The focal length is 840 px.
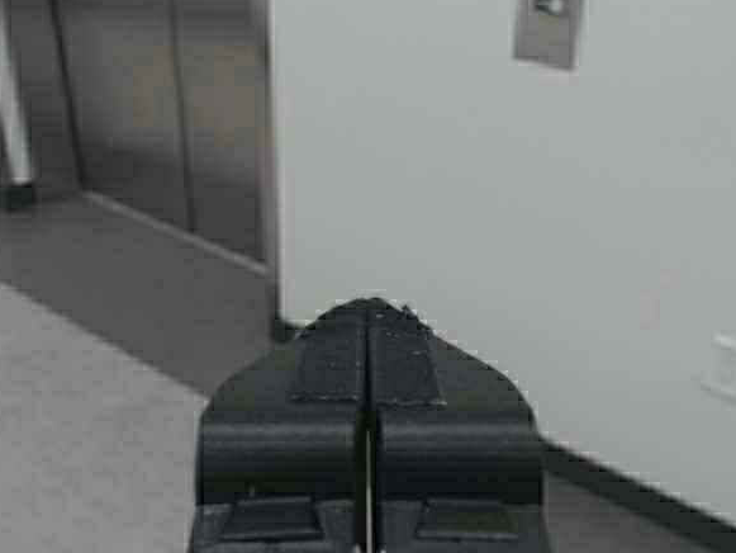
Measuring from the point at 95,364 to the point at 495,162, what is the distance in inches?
43.15

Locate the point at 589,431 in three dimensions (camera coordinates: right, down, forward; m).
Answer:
(0.432, 0.303, 1.635)

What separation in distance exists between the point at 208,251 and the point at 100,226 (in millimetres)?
389

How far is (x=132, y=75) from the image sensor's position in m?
2.41

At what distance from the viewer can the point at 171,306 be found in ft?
7.38

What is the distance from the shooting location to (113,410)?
74.04 inches

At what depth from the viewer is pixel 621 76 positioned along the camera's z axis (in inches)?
52.55

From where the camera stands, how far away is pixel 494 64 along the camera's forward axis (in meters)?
1.46

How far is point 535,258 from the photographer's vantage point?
1560 millimetres

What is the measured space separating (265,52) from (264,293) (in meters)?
0.76

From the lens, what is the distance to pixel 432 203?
5.428 ft

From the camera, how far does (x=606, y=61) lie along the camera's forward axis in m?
1.34

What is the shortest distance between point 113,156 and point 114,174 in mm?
61

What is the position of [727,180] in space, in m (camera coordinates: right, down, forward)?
(0.554, -0.148, 1.294)

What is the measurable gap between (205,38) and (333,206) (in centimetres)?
67.1

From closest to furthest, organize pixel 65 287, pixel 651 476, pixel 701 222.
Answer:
pixel 701 222, pixel 651 476, pixel 65 287

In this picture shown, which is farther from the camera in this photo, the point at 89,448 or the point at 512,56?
the point at 89,448

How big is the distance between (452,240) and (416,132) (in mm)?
222

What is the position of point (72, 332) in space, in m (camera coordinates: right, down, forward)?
(-0.748, 0.143, 2.138)

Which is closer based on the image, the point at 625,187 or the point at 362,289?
the point at 625,187

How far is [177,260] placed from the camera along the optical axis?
2459 millimetres

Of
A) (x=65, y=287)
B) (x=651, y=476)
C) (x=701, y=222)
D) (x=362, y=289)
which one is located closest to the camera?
(x=701, y=222)

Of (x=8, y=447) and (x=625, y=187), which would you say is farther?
(x=8, y=447)
